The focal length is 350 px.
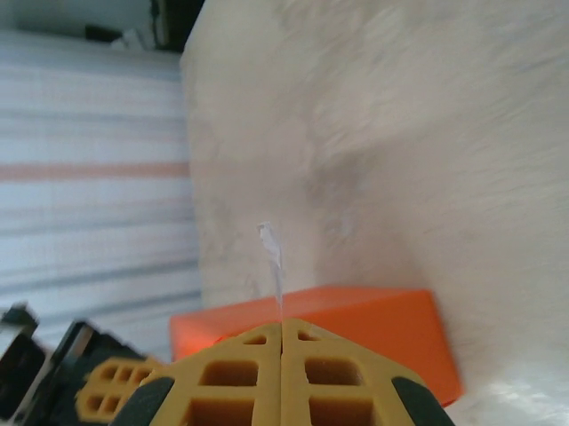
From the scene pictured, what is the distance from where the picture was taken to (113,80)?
2.488 ft

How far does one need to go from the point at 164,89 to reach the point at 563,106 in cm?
79.6

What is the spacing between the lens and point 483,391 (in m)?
0.207

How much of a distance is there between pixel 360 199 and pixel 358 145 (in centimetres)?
4.4

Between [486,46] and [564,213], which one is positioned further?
[486,46]

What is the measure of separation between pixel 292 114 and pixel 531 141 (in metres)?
0.241

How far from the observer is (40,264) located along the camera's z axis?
685mm

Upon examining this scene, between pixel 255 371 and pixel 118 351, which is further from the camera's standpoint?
pixel 118 351

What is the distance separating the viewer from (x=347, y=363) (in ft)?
0.235

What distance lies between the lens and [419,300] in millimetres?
227

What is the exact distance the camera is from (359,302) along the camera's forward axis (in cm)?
21.6

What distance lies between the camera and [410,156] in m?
0.242

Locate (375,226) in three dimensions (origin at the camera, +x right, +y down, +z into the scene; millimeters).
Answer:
(74, 13, 277)

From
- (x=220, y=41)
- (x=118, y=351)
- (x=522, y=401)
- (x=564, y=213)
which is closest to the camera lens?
(x=564, y=213)

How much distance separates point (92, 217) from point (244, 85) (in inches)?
18.38

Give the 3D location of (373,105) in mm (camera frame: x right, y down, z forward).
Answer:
(71, -82, 269)

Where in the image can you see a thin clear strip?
(272, 253)

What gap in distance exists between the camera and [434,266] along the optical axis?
0.759 feet
